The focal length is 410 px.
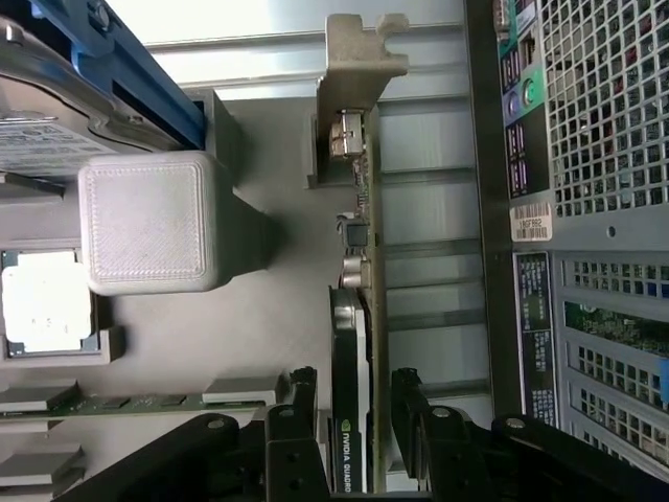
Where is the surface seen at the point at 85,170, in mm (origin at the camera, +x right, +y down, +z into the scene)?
(-50, -17, 82)

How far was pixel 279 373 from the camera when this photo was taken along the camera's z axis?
22.4 centimetres

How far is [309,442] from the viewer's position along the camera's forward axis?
0.089 metres

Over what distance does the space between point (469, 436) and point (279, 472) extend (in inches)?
1.73

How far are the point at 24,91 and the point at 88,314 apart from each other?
0.136 meters

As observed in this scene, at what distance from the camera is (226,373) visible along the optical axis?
0.223 metres

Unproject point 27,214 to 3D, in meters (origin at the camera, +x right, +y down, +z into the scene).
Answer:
(-0.164, -0.022, 0.218)

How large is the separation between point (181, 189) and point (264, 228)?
0.427 feet

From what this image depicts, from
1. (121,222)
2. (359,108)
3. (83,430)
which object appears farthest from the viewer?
(83,430)

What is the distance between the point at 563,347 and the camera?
206 millimetres

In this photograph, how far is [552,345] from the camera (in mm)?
213

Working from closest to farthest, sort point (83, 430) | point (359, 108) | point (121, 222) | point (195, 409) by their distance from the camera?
point (121, 222), point (359, 108), point (195, 409), point (83, 430)

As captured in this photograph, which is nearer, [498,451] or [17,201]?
[498,451]

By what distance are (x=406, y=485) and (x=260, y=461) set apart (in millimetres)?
167

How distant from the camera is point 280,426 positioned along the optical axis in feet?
0.321

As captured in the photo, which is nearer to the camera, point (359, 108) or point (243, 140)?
point (359, 108)

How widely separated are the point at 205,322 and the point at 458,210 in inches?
5.94

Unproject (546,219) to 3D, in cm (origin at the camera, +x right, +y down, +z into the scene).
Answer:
(9.3, -1.6, 17.9)

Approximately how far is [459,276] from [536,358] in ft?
0.188

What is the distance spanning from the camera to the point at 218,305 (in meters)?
0.222

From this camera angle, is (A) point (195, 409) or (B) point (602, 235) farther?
(A) point (195, 409)

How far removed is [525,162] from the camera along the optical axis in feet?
0.633

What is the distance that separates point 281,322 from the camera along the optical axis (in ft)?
0.734
